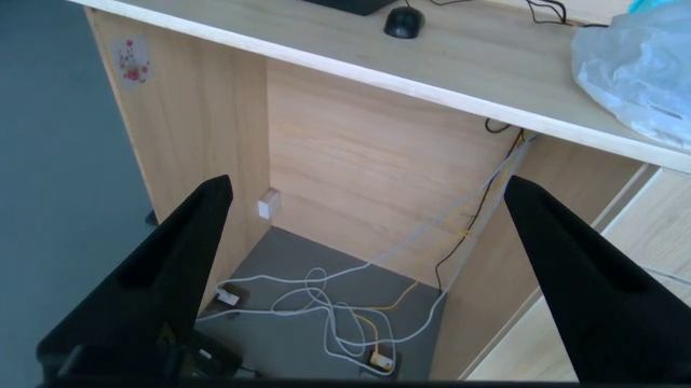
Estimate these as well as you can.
Prompt: Quick one: depth of point x=121, y=166? A rough figure will do.
Response: The distance between the camera and point x=121, y=166 comes out to 1.61 meters.

Prompt: At what distance from the camera does point x=428, y=221 appear? A rough figure will do.
Response: The distance between the camera and point x=428, y=221 comes out to 1.13 meters.

Prompt: How far does point x=544, y=239 lie from the point of view of this shot? A rough figure will do.
Response: The distance between the lens and point x=544, y=239 is 0.11 meters.

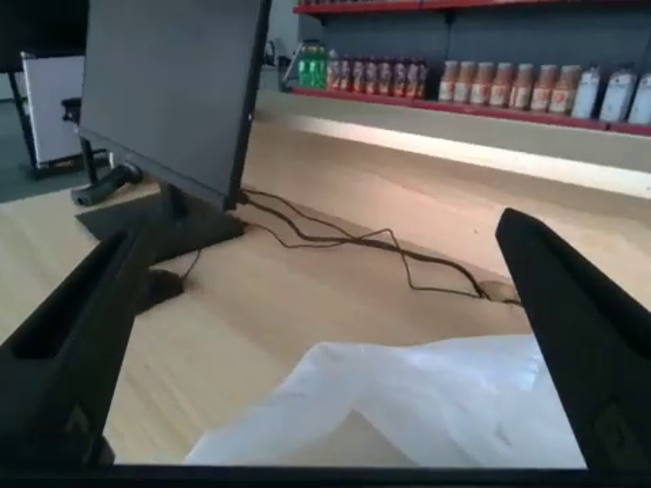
Prompt: Quick one: depth of point x=205, y=42? A rough figure will do.
Response: The distance between the camera and point x=205, y=42 comes out to 0.43 meters.

Prompt: At what distance from the camera does point x=403, y=231 appear? A rough figure will do.
Response: The distance between the camera and point x=403, y=231 comes out to 0.56 meters.

Prompt: How far does point x=171, y=72 lie from the point of view of this shot? A rough figure will do.
Response: The distance between the lens and point x=171, y=72 is 0.48 meters.

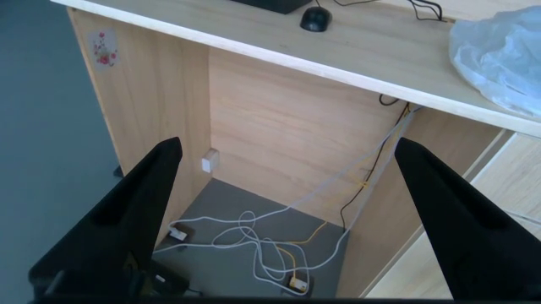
Prompt: Quick one: depth of point x=155, y=281? A rough figure will do.
Response: The distance between the camera and point x=155, y=281 comes out to 1.03 meters.

Prompt: At what distance from the camera does point x=56, y=144 appear? A rough figure will do.
Response: The distance between the camera and point x=56, y=144 comes out to 1.55 meters.

Prompt: How far does point x=316, y=161 lie from the point of view of this shot? A rough figure will do.
Response: The distance between the lens and point x=316, y=161 is 1.12 meters.

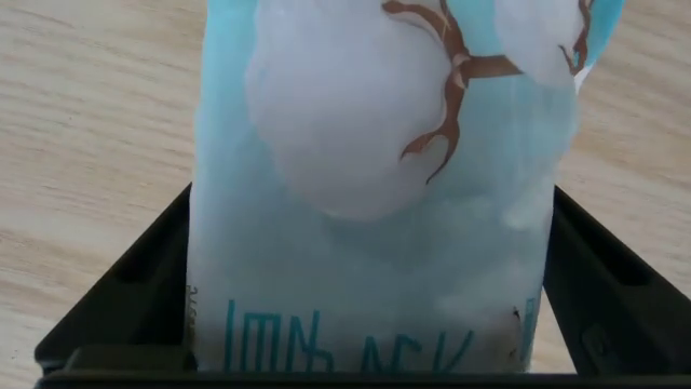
Prompt: Quick one: depth of point x=606, y=83? A rough figure will do.
Response: The distance between the camera and point x=606, y=83 comes out to 0.12 meters.

Prompt: At what distance from the camera does point x=152, y=206 appear? A rough figure will do.
Response: The distance between the camera and point x=152, y=206 comes out to 0.14 meters.

Prompt: How far does point x=646, y=111 lie from the point of view of this shot? A rough figure will do.
Response: The distance between the lens and point x=646, y=111 is 0.12 meters.

